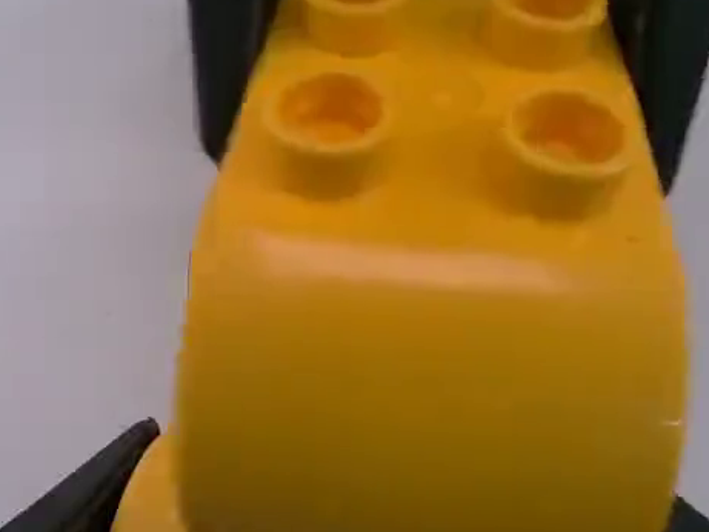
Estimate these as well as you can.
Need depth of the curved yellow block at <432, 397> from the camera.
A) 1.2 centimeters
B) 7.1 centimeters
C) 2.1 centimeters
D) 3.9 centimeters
D
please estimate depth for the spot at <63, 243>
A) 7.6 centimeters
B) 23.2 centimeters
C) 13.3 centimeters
C
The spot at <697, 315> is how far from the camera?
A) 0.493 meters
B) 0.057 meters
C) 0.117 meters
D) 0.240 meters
C
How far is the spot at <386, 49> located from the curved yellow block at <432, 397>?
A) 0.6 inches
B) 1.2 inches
B
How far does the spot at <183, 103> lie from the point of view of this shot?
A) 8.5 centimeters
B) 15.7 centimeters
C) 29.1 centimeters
B
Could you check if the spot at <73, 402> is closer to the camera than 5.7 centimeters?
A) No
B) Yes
A
